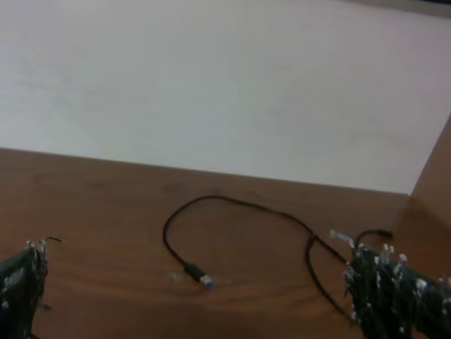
Am I, at my fingertips, closer than 20 in to the small plug at (x=194, y=272)? Write 1 for yes and 0 for no. -> 1
